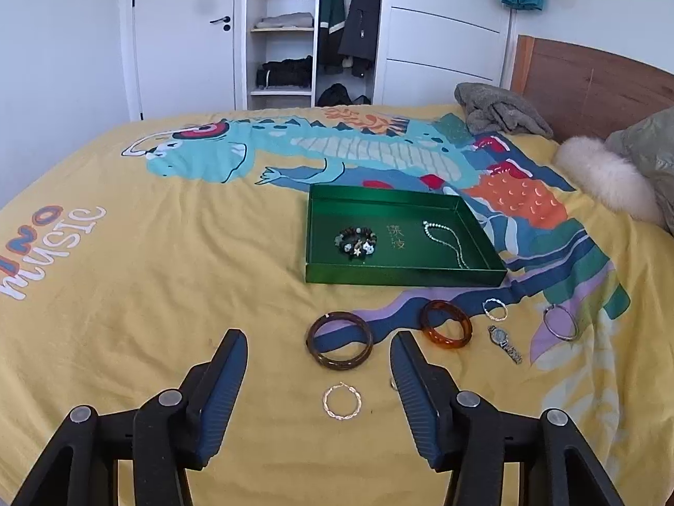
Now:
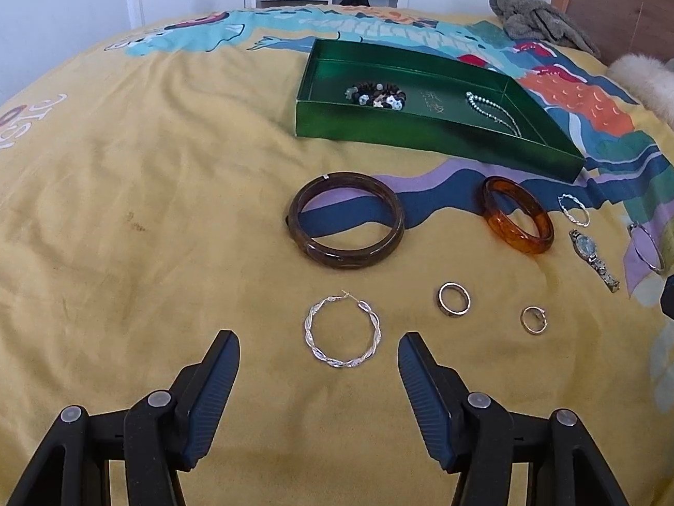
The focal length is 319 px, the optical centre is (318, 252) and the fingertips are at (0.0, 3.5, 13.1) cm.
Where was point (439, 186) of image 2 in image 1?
[395, 313]
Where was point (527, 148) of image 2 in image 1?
[461, 273]
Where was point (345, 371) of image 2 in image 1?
[344, 422]
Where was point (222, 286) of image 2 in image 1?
[277, 383]
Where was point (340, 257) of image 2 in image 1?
[337, 364]
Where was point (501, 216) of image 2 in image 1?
[432, 330]
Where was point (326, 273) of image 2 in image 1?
[331, 373]
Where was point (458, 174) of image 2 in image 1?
[408, 302]
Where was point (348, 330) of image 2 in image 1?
[345, 402]
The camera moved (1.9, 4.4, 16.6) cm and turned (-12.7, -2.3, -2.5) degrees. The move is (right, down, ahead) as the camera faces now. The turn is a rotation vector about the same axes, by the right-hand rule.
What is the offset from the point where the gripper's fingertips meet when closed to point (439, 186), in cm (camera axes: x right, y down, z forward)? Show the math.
Same point in image 1: (395, 313)
Lens distortion: too large to triangulate
Depth ≈ 22.5 cm
Right of the camera ≈ 9.1 cm
Down from the camera ≈ -5.0 cm
Offset = (right, down, depth) - fingertips = (9.1, -5.0, 22.5) - (0.0, 3.5, 13.1) = (9.1, -8.5, 9.4) cm
If I closed now, would that point be between the fingertips? no
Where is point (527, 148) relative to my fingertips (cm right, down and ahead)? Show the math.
Same point in image 1: (461, 273)
Lens distortion: too large to triangulate
Depth ≈ 24.1 cm
Right of the camera ≈ 19.6 cm
Down from the camera ≈ -9.7 cm
Offset = (right, down, depth) - fingertips = (19.6, -9.7, 24.1) - (0.0, 3.5, 13.1) = (19.6, -13.2, 11.0) cm
If I closed now, would that point be between the fingertips? no
